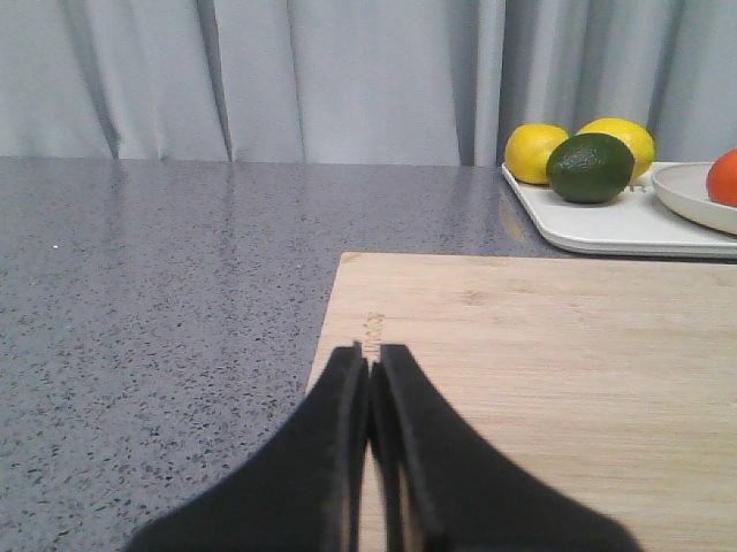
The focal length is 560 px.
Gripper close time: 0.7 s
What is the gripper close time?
The gripper close time is 0.7 s.
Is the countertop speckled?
Yes, the countertop has a speckled surface.
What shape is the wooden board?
The wooden board is rectangular.
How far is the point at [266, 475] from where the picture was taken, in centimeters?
7.0
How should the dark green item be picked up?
Gently, gripping around its sides.
